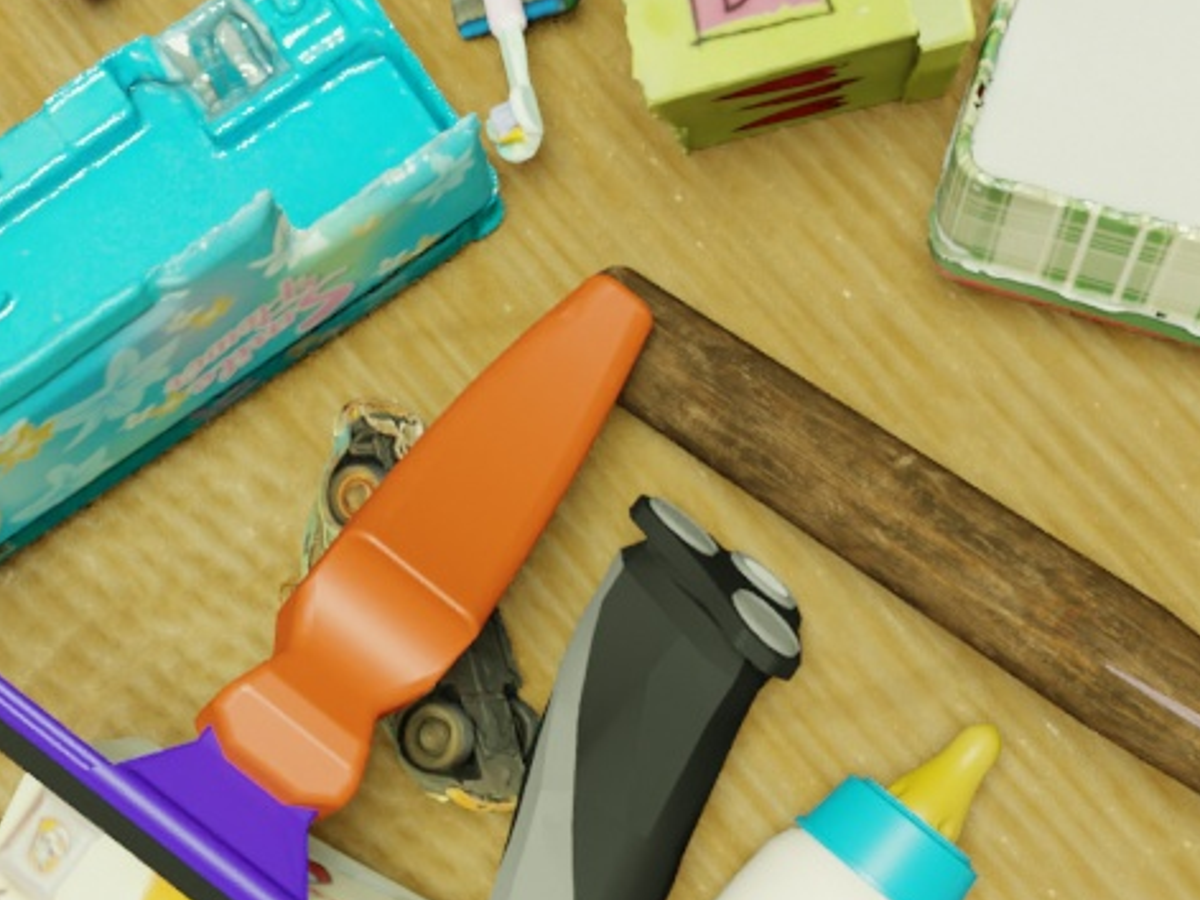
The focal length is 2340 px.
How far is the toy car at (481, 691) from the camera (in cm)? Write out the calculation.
Endpoints: (342, 410), (504, 812)
Actual span ≈ 11.2 cm
Apparent span = √((504 − 342)² + (812 − 410)²) = 433 px
Distance = focal length × actual span ÷ apparent span = 2340 × 11.2 ÷ 433 = 60.5 cm
